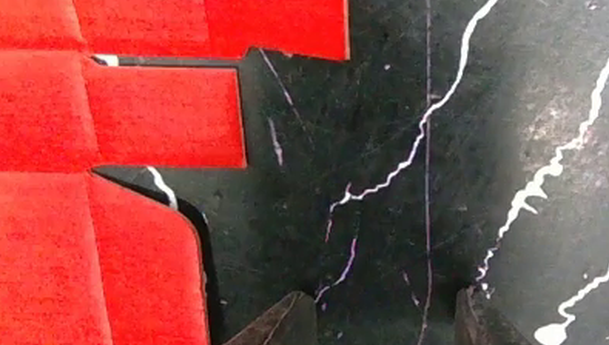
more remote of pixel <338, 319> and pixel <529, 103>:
Pixel <338, 319>
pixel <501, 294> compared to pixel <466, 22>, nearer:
Pixel <466, 22>
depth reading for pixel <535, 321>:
145 millimeters
